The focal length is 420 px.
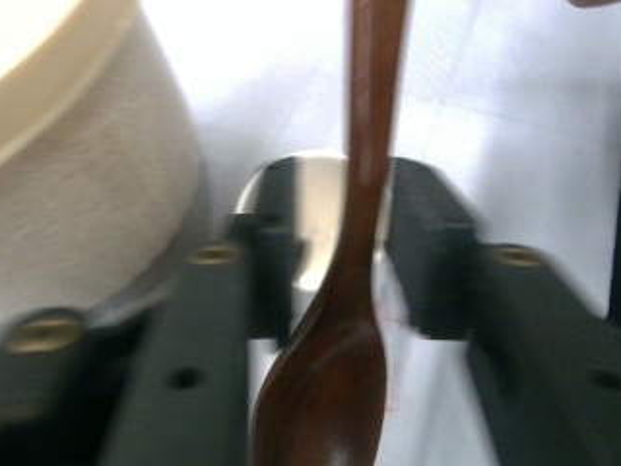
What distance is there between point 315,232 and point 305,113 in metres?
0.107

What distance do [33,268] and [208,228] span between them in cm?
9.4

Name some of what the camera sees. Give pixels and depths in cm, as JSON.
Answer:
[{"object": "dark wooden spoon", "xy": [359, 292], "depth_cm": 10.0}]

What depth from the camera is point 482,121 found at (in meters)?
0.263

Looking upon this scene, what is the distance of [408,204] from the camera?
0.096 metres

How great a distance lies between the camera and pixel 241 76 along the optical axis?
301 mm

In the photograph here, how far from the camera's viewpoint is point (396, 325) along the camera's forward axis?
0.693 feet

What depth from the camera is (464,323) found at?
0.283 ft

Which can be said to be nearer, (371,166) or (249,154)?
(371,166)

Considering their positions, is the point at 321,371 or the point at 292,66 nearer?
the point at 321,371

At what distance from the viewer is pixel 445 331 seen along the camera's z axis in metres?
0.090

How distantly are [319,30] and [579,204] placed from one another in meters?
0.215

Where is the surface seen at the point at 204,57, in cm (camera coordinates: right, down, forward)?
(-7.9, -13.1, 31.4)

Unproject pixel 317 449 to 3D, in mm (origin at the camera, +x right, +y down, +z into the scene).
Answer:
(2, 54, 105)

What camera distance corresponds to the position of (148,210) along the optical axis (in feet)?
0.657

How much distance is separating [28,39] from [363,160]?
9.4 centimetres

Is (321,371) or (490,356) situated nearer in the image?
(490,356)

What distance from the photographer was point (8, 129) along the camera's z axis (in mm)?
110
